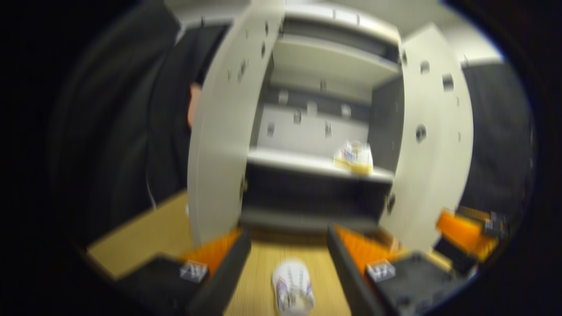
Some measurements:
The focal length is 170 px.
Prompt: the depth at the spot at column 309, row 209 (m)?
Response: The distance between the lens and the spot at column 309, row 209 is 0.546 m.

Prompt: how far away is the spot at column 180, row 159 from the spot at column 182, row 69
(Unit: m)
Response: The estimated distance from the spot at column 180, row 159 to the spot at column 182, row 69 is 0.666 m.

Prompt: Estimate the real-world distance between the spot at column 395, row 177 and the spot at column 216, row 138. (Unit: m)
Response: A string stretched from the spot at column 395, row 177 to the spot at column 216, row 138 would measure 0.480 m.

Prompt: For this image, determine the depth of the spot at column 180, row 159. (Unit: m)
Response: The distance between the camera and the spot at column 180, row 159 comes out to 0.865 m.

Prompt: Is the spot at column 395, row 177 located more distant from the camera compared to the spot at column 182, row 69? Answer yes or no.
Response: no

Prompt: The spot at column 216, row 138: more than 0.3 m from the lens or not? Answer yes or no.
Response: no

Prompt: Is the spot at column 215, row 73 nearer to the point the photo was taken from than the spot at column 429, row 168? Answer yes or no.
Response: yes

